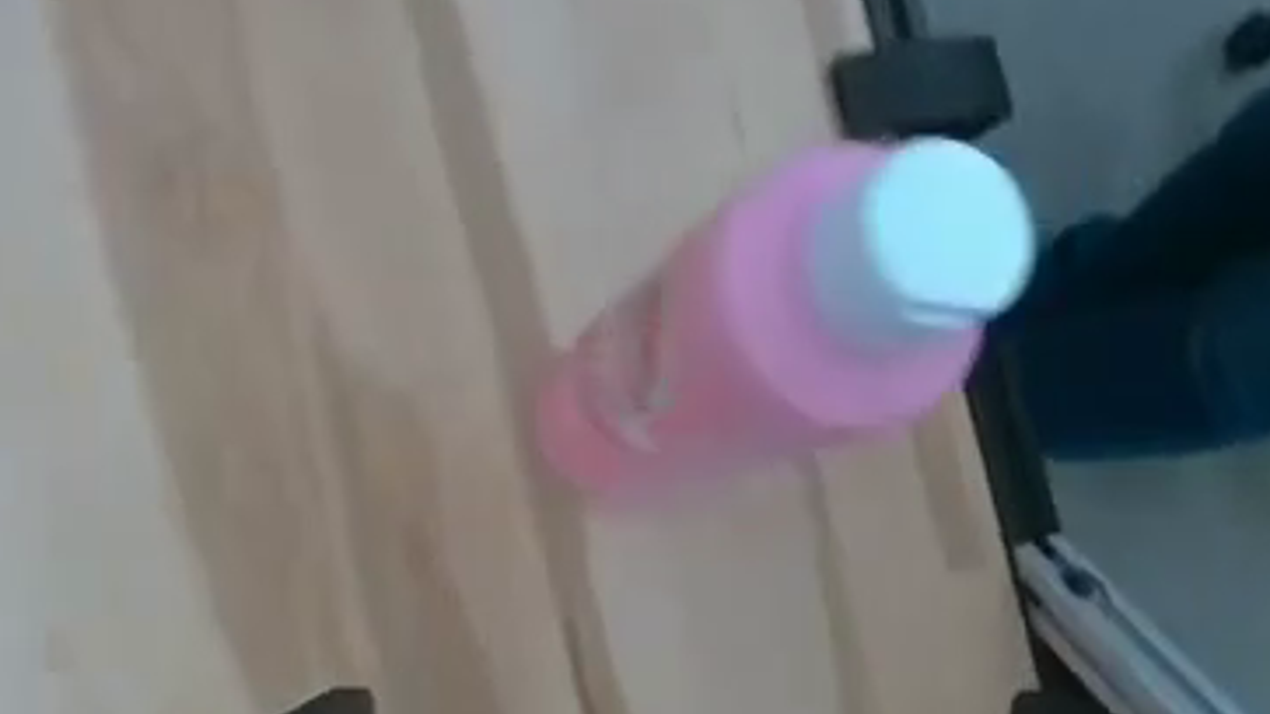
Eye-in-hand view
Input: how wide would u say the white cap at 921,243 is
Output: The white cap at 921,243: about 3.2cm.
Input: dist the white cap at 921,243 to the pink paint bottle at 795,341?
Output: Estimated: 2.7cm.
